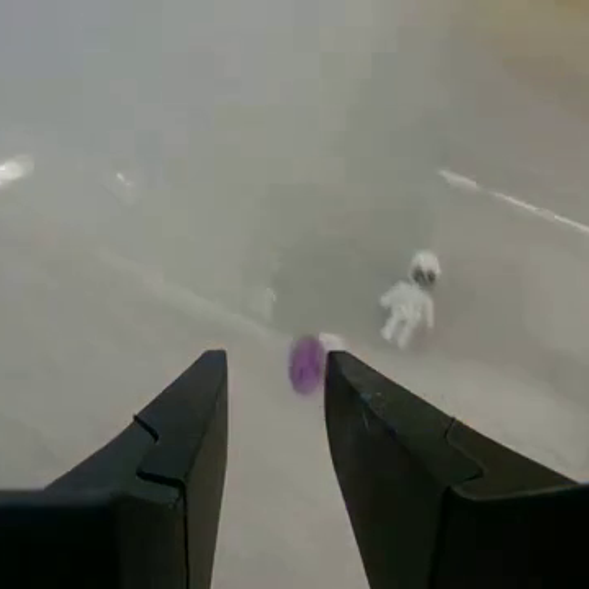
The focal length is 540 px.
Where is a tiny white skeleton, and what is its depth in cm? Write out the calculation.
Location: (406, 300)
Endpoints: (402, 347), (413, 257)
Apparent span = √((413 − 402)² + (347 − 257)²) = 91 px
True span ≈ 3.6 cm
Distance from the camera = focal length × true span ÷ apparent span = 540 × 3.6 ÷ 91 = 21.4 cm
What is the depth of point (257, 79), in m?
0.215
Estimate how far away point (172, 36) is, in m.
0.223
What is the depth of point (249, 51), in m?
0.215
